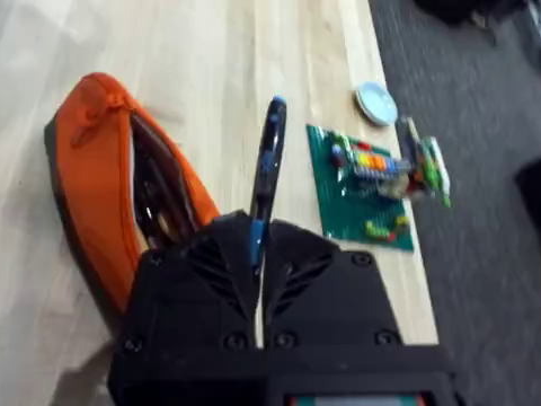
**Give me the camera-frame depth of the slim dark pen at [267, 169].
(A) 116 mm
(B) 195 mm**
B

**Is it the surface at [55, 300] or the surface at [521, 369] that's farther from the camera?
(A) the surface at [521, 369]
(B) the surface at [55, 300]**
A

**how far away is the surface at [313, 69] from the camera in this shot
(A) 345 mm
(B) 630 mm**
B

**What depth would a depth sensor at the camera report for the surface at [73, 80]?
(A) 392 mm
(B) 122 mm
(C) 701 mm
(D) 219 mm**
A

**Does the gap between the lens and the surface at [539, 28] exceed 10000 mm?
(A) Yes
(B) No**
B

